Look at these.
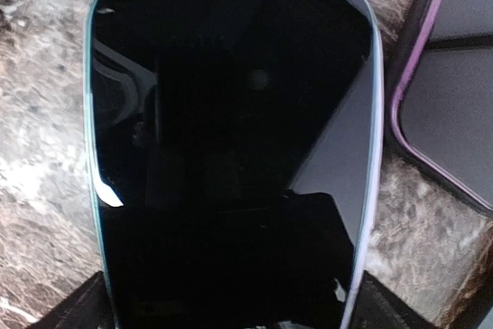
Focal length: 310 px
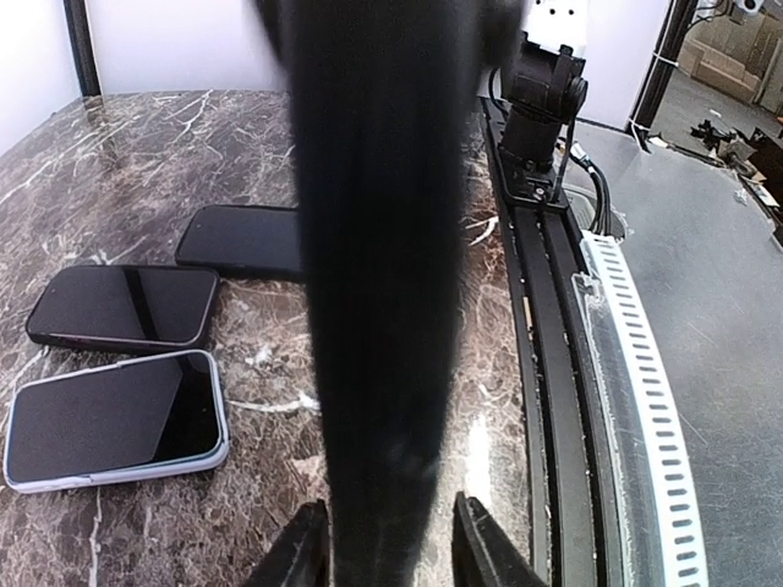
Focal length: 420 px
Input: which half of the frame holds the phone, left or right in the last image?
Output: Left
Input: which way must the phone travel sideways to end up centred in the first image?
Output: Left
